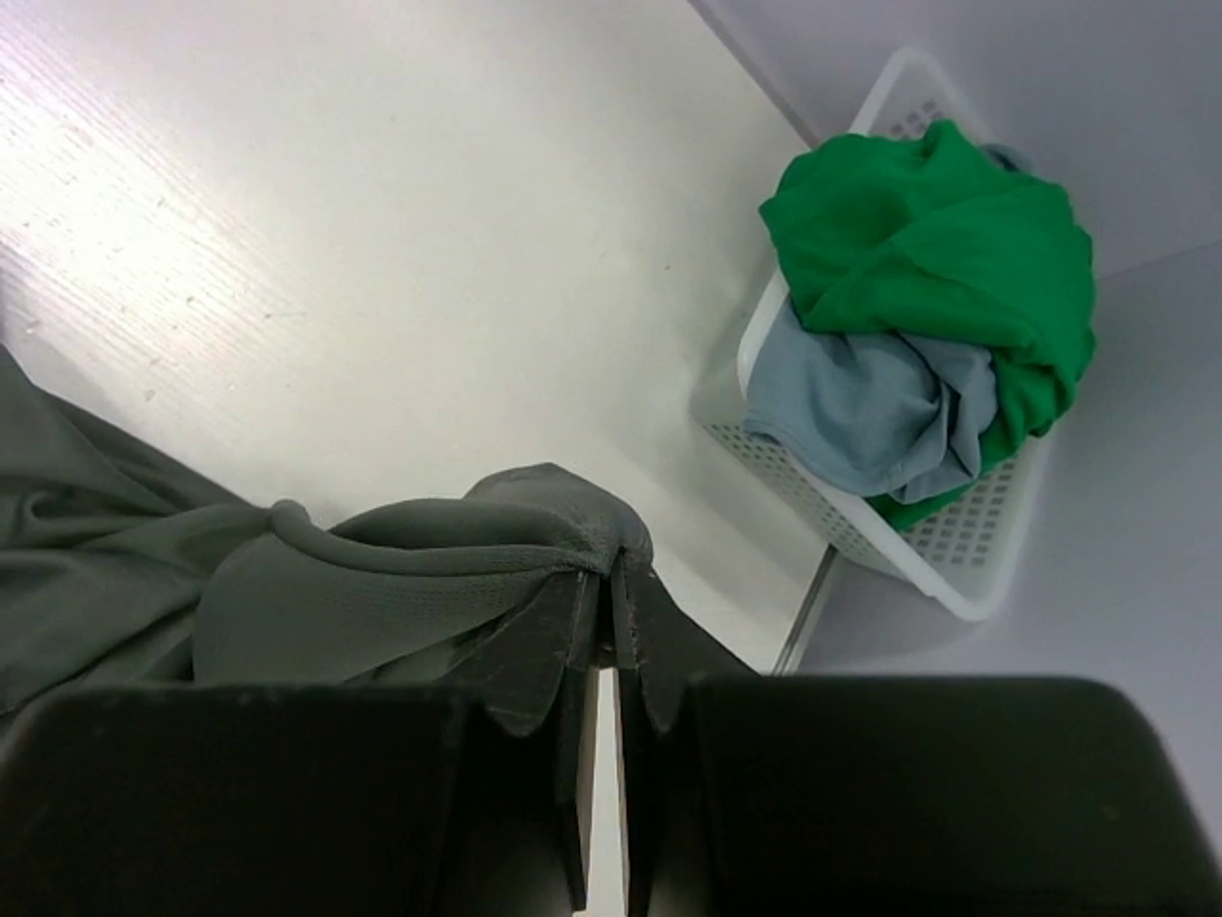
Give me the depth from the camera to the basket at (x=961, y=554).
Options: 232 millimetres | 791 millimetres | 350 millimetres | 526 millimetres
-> 526 millimetres
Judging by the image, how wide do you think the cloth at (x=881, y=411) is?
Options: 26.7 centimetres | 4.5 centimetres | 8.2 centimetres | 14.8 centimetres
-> 8.2 centimetres
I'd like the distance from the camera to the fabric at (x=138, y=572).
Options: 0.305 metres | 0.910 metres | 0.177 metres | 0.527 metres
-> 0.305 metres
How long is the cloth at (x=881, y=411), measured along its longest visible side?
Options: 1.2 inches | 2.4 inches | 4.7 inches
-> 4.7 inches
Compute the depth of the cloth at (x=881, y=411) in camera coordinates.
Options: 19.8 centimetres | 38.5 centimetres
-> 38.5 centimetres
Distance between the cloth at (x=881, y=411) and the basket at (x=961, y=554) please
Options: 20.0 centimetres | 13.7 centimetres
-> 20.0 centimetres
